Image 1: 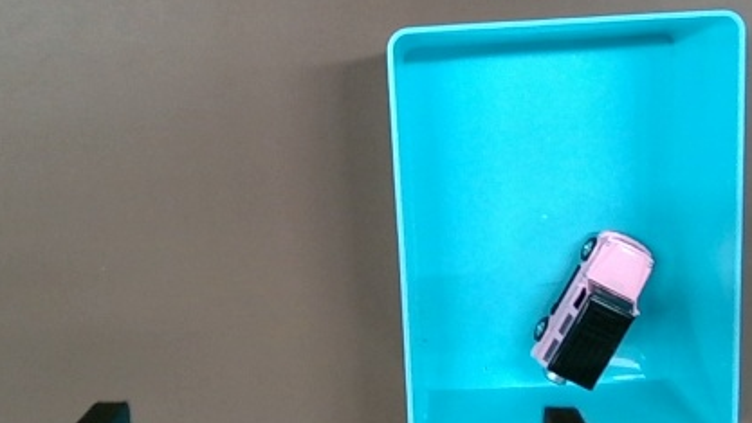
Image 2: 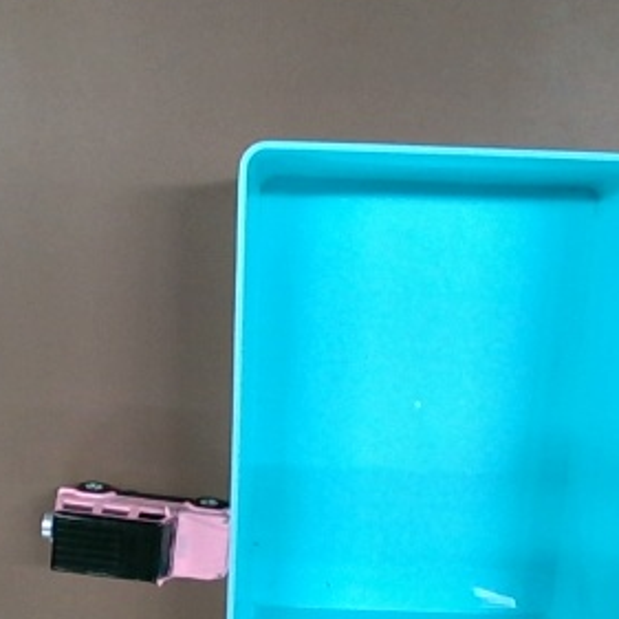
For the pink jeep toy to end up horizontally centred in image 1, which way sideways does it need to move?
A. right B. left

B

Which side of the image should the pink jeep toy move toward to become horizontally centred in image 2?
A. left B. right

B

